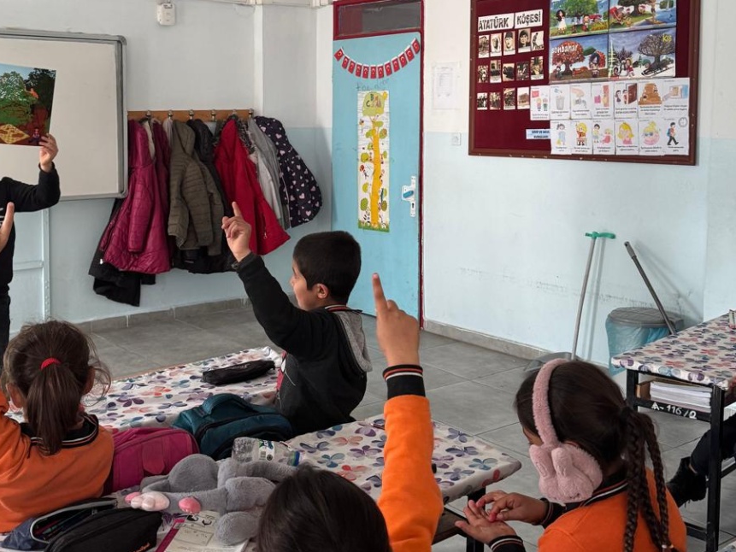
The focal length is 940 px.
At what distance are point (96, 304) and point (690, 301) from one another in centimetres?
366

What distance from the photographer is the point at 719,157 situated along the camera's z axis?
420 centimetres

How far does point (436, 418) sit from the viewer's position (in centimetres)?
449

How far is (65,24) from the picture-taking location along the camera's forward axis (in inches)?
223

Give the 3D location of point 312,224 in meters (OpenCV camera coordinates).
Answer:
(-0.41, -0.38, 6.95)

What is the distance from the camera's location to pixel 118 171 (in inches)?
234

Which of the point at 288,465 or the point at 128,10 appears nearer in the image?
the point at 288,465

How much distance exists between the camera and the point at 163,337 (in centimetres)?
596

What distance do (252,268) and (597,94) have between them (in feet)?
10.4

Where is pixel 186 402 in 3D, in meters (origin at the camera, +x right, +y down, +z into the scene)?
(-0.51, 0.36, 2.65)

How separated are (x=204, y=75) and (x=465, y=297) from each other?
7.74 feet

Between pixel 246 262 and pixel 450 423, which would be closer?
pixel 246 262

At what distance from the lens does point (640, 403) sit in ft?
10.3

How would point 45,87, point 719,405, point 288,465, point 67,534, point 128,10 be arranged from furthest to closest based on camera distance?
point 128,10 > point 45,87 > point 719,405 > point 288,465 > point 67,534

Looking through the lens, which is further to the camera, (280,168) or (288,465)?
(280,168)

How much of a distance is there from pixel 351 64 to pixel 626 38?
2.25 metres

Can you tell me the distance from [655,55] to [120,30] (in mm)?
3282

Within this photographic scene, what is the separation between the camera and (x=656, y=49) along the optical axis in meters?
4.60

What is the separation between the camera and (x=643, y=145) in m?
4.74

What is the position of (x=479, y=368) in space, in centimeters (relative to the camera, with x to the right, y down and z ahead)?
(62, 52, 529)

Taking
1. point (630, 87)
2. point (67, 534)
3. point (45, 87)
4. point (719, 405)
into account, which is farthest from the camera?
point (630, 87)

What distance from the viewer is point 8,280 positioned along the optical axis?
363 cm

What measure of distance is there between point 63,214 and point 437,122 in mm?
2414
